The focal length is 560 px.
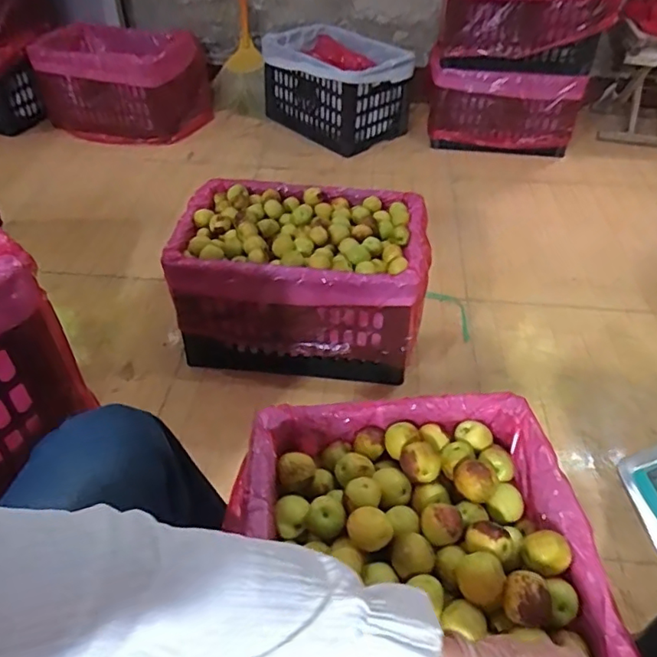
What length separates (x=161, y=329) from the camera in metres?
1.22

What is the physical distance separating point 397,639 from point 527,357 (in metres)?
0.94

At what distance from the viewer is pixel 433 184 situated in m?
1.79

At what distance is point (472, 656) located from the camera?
0.33 meters

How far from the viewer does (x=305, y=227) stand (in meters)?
1.07

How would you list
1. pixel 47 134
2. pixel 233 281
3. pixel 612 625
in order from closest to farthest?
1. pixel 612 625
2. pixel 233 281
3. pixel 47 134

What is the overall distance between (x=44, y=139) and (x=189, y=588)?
1.99 meters

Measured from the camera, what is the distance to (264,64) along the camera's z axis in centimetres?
201.1

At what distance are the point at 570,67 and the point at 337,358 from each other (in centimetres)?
132.0

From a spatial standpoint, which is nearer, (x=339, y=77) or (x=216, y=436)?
(x=216, y=436)

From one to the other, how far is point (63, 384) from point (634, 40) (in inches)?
78.29

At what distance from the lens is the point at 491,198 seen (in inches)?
67.76

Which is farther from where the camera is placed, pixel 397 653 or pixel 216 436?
pixel 216 436

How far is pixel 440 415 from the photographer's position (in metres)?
0.62

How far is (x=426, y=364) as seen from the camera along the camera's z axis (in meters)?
1.18

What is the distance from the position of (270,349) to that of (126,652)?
0.82m

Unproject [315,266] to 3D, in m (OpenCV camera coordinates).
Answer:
(-0.022, -0.109, 0.987)

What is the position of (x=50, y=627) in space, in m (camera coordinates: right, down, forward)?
(-0.125, 0.134, 0.254)

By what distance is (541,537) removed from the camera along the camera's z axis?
49.8 cm

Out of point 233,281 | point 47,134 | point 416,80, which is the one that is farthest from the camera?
point 416,80

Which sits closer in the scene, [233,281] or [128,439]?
[128,439]

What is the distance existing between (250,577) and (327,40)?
198.6 cm

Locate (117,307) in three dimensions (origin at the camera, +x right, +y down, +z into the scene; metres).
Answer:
(-0.479, -0.048, 1.288)
